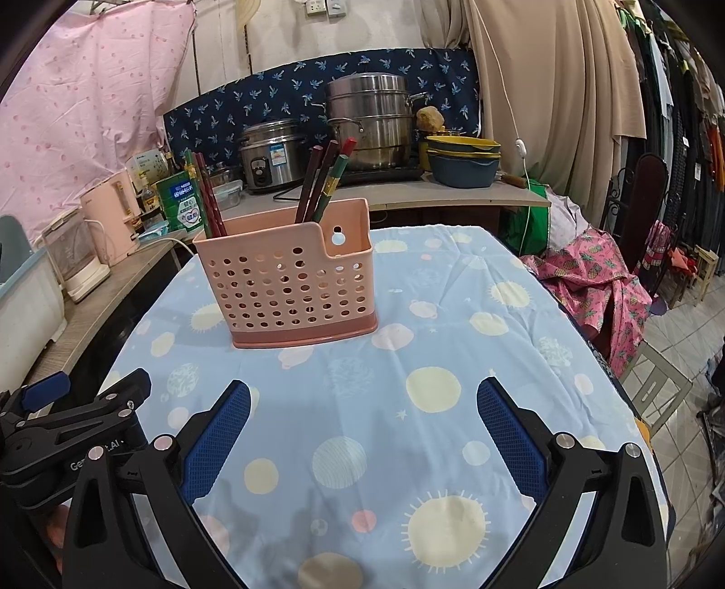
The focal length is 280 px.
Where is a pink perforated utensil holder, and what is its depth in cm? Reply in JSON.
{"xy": [285, 283], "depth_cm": 27.9}
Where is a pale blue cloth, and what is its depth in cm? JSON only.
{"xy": [343, 434], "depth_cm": 23.0}
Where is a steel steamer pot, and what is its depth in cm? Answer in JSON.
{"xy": [368, 107], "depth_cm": 68.0}
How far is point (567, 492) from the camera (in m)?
0.04
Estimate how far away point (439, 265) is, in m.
0.45
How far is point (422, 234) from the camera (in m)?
0.55
